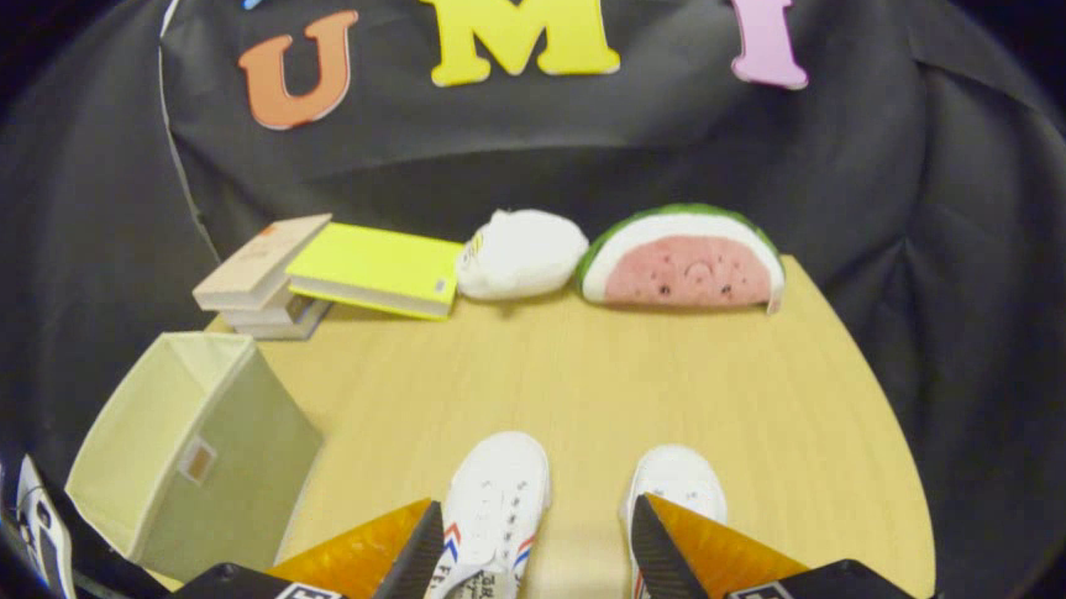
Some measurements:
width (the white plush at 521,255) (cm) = 18.2
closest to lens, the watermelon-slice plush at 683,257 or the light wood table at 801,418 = light wood table
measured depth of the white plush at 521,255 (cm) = 51.4
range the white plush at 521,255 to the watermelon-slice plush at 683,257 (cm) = 21.0
